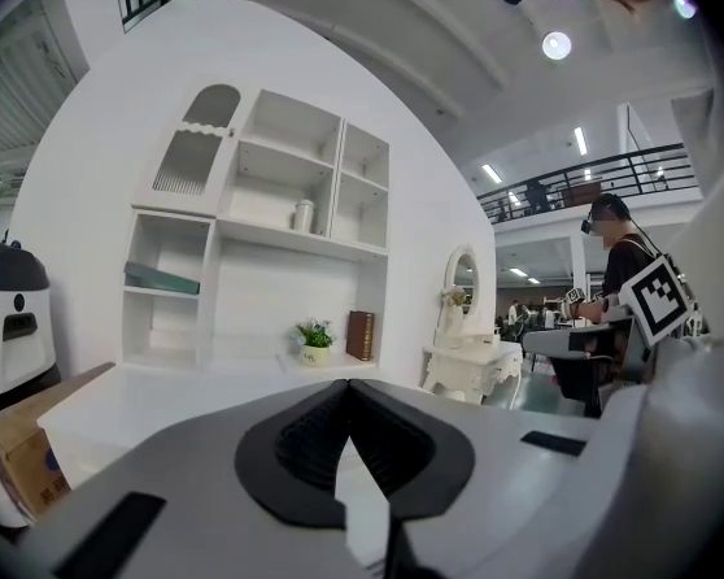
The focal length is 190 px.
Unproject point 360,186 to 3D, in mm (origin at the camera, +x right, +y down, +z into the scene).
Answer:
(-5, -475, 835)

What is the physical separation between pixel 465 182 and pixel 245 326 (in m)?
2.305

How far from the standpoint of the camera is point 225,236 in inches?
26.78

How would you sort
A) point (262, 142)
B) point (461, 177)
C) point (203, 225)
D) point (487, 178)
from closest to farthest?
point (203, 225) → point (262, 142) → point (461, 177) → point (487, 178)

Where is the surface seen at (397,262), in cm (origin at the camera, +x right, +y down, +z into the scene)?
(22.0, -16.3, 118.6)

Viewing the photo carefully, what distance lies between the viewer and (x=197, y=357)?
1.532ft

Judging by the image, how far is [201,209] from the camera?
45.7 cm

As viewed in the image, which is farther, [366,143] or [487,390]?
[487,390]

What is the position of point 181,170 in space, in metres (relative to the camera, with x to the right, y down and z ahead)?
(-0.570, -0.378, 0.413)

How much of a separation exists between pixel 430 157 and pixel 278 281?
5.251 ft

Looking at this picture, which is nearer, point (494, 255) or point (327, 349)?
point (327, 349)

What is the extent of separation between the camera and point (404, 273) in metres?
1.218

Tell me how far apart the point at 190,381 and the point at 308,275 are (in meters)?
0.636

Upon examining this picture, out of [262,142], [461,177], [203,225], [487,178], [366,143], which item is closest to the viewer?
[203,225]

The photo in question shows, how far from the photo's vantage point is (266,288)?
79.8cm

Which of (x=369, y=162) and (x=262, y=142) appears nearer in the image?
(x=262, y=142)

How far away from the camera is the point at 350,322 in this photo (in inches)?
38.39

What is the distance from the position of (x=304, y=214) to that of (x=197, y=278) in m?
0.513

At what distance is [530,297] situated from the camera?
5.407 metres

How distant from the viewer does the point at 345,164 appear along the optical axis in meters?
1.010

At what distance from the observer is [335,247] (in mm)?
783

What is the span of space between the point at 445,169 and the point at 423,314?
1368 mm

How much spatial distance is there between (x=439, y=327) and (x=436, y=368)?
306mm
